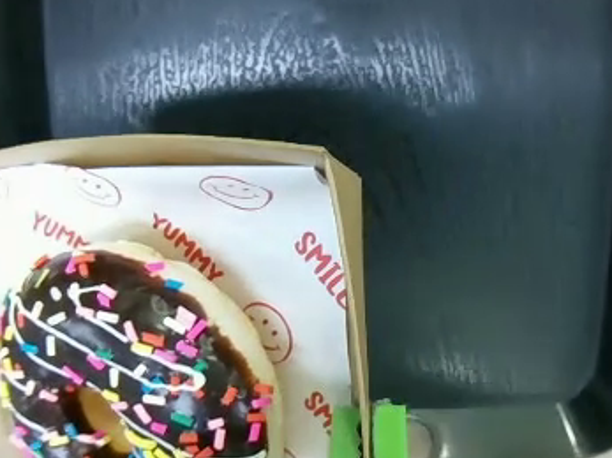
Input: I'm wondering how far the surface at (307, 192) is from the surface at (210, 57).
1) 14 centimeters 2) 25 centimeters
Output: 1
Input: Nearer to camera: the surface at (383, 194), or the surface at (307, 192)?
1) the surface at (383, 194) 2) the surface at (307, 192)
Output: 2
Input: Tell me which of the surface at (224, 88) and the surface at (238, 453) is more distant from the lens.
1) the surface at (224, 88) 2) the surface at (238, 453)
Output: 1
